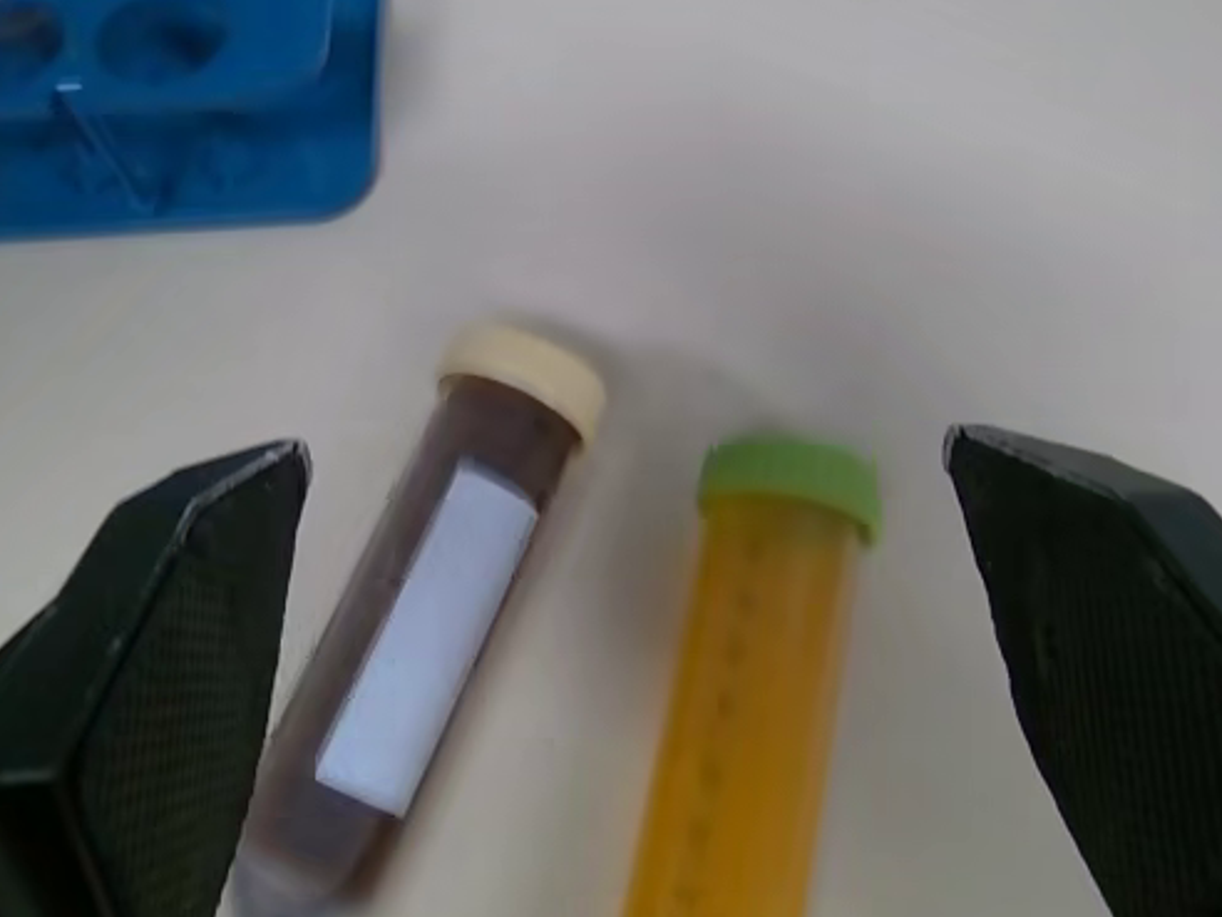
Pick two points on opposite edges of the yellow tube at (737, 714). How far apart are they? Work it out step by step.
Actual size ≈ 2.6 cm
Endpoints: (671, 702), (830, 731)
Size in pixels = sqrt((830 - 671)^2 + (731 - 702)^2) = 162 px
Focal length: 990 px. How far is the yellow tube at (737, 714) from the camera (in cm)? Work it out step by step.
Distance from the camera = focal length * actual size / size in pixels = 990 * 2.6 / 162 = 15.9 cm
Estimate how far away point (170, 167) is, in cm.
23.7
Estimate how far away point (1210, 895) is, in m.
0.06
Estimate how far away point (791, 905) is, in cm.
15.0
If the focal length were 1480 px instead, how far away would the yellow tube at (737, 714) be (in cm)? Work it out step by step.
Distance from the camera = focal length * actual size / size in pixels = 1480 * 2.6 / 162 = 23.8 cm
